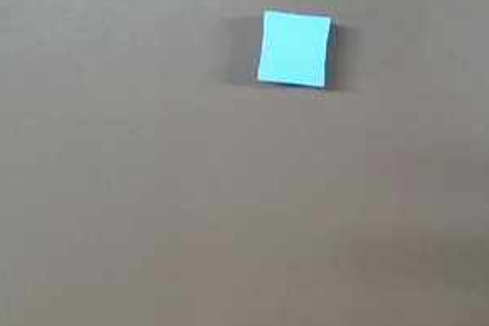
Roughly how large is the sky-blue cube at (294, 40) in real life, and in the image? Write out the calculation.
Actual size ≈ 6.0 cm
Edge pixels: (291, 82), (297, 14)
Size in the image = √((297 - 291)² + (82 - 14)²) = 68 px
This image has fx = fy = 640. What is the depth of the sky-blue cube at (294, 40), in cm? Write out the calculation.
Distance from the camera = focal length · actual size / size in the image = 640 · 6.0 / 68 = 56.5 cm
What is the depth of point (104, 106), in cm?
63.0
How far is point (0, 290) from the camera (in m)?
0.670
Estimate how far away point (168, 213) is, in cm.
64.9
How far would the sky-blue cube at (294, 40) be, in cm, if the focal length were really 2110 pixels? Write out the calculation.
Distance from the camera = focal length · actual size / size in the image = 2110 · 6.0 / 68 = 186.2 cm
